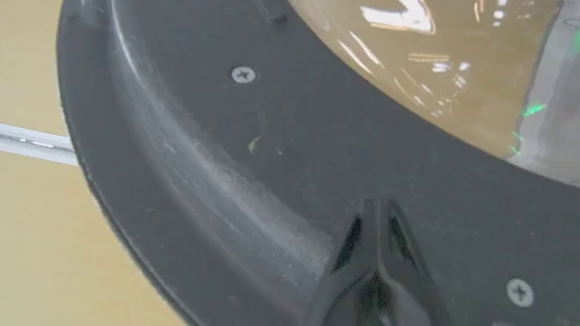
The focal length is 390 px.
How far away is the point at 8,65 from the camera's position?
35.12 inches

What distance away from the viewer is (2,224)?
0.873m

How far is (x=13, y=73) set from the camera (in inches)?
35.09

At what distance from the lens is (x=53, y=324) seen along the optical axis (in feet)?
2.804

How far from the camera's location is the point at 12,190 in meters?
0.876

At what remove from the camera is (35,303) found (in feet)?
2.820

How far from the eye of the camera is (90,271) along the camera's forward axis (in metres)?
0.856

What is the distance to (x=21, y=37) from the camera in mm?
891
